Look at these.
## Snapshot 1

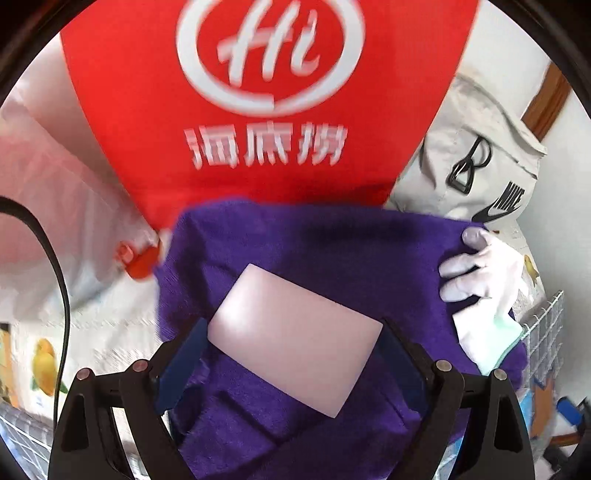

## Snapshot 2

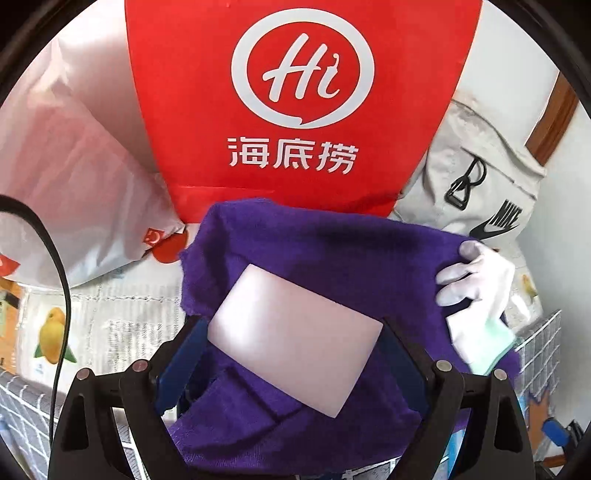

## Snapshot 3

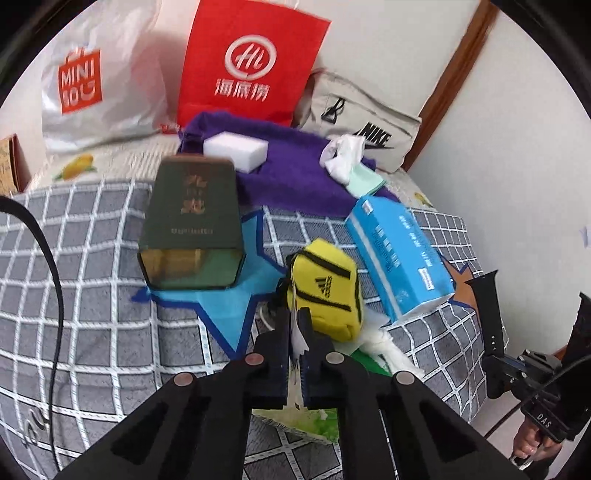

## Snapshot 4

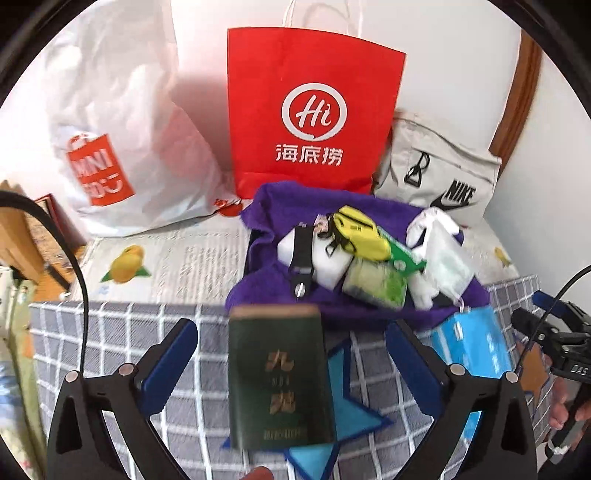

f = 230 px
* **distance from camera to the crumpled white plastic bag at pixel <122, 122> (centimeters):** 15
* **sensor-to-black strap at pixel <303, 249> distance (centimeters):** 26
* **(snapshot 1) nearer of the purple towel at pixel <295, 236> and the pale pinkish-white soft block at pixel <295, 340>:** pale pinkish-white soft block
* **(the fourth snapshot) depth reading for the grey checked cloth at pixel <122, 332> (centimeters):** 19
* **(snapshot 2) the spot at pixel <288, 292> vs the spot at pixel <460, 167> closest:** spot at pixel <288, 292>
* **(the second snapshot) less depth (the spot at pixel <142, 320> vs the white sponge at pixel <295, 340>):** white sponge at pixel <295, 340>
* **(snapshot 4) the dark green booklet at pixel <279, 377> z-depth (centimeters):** 15
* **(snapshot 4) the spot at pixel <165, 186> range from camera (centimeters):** 24
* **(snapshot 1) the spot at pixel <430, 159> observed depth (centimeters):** 15
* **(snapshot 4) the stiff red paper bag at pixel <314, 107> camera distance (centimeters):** 25
